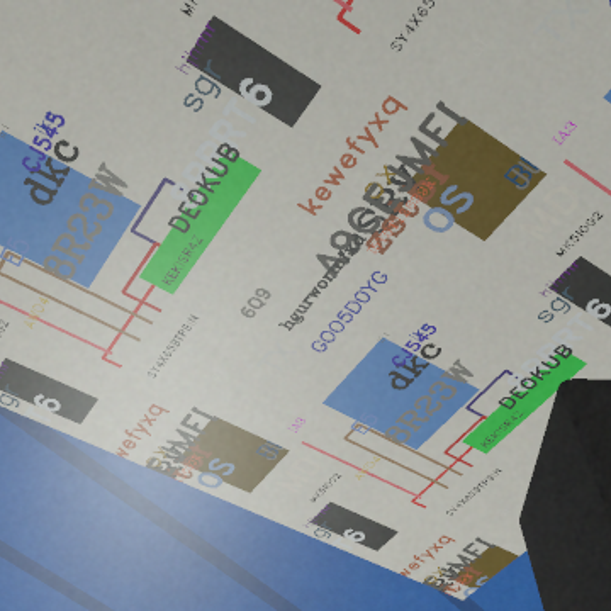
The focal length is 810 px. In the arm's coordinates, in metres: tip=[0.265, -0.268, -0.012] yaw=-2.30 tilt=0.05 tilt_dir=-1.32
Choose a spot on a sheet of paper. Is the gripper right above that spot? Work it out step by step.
Sheet of paper: pixel (296, 228)
Going straight down, the gripper lands at: (231, 171)
Gap right in the picture: about 0.012 m
Gap up in the picture: about -0.012 m
Picture right, in the arm's axes = (cos(yaw), sin(yaw)) = (cos(-2.30), sin(-2.30)) = (-0.666, -0.746)
Picture up, in the arm's axes = (-sin(yaw), cos(yaw)) = (0.746, -0.666)
Move = gap right * picture right + gap up * picture up = 0.012 * (-0.666, -0.746) + (-0.012) * (0.746, -0.666) = (-0.017, -0.001) m
Target = tip + move = (0.265, -0.268) + (-0.017, -0.001) = (0.248, -0.269) m
Distance to move = sqrt((-0.017)^2 + (-0.001)^2) = 0.017 m
Lined up (within 0.02 m)? 0.017 < 0.02, so yes
